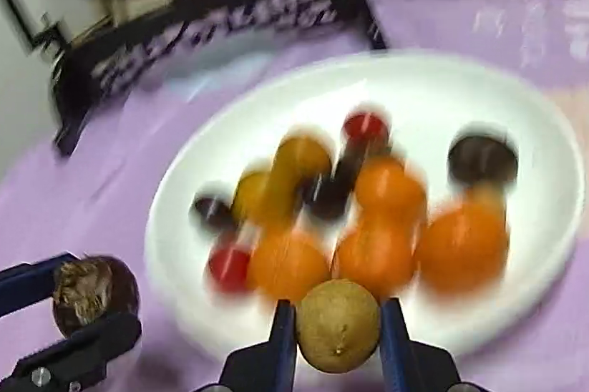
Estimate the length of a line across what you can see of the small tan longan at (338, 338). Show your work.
True size ≈ 2.6 cm
Opposite edges: (338, 280), (338, 373)
Apparent size = 373 - 280 = 93 px
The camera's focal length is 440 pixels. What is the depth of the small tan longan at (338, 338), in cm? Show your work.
Distance from the camera = focal length * true size / apparent size = 440 * 2.6 / 93 = 12.3 cm
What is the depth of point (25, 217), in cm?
36.4
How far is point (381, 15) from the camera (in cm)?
48.5
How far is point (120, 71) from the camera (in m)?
0.461
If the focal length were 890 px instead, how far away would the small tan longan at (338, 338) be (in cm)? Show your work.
Distance from the camera = focal length * true size / apparent size = 890 * 2.6 / 93 = 24.9 cm
